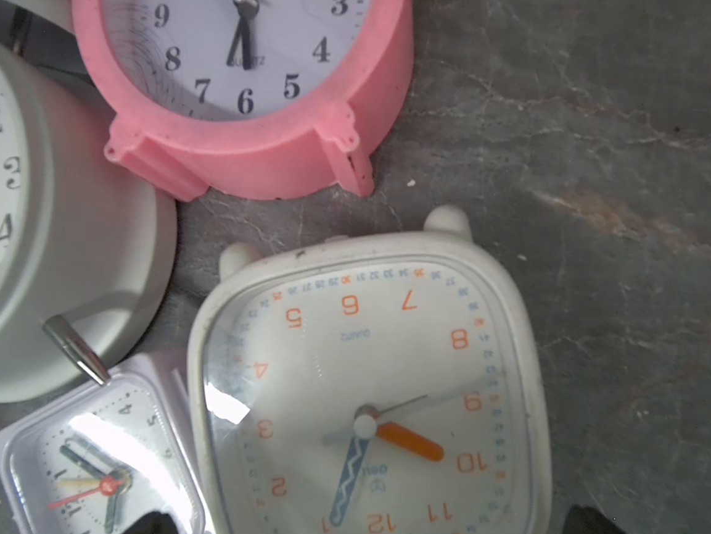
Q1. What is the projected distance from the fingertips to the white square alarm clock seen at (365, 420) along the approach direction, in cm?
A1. 2.3 cm.

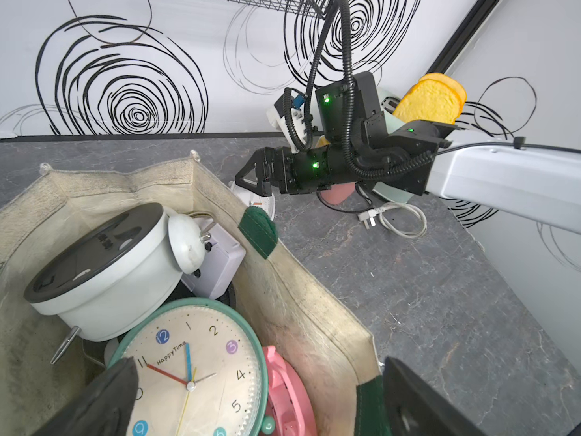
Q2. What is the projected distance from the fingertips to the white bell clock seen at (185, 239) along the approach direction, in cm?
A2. 11.9 cm.

